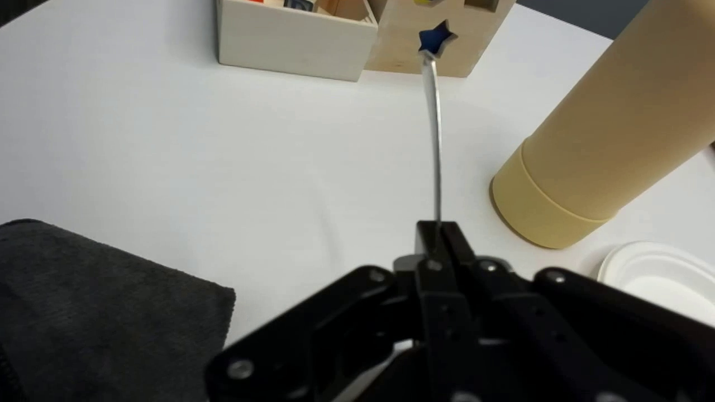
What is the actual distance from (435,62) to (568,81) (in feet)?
0.79

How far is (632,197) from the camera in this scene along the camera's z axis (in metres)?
0.30

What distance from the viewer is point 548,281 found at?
0.386 ft

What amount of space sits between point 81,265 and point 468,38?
0.40m

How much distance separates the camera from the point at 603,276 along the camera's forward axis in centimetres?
32.9

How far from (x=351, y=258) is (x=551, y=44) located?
1.765 feet

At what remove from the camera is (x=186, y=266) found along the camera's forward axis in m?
0.25

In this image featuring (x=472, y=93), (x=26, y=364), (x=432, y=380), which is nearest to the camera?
(x=432, y=380)

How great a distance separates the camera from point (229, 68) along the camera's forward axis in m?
0.36

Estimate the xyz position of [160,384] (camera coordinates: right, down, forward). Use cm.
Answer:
(-8.4, 7.7, 17.3)

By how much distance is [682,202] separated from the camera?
0.48 metres

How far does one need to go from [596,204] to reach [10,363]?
34.7 centimetres

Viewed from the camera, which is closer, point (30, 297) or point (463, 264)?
point (463, 264)

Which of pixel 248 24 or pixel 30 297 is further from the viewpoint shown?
pixel 248 24

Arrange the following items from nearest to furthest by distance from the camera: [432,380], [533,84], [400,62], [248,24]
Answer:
[432,380] < [248,24] < [400,62] < [533,84]

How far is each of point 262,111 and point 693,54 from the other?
0.955 ft

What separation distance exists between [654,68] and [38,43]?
42.6 centimetres

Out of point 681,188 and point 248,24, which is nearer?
point 248,24

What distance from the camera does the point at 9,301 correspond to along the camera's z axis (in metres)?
0.17

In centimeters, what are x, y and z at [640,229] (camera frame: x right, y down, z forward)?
(28.8, 2.8, 42.1)

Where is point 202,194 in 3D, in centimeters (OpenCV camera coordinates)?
(-10.7, -0.6, 28.0)

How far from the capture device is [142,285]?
0.20 meters

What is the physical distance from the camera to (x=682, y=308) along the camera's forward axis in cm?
35.5
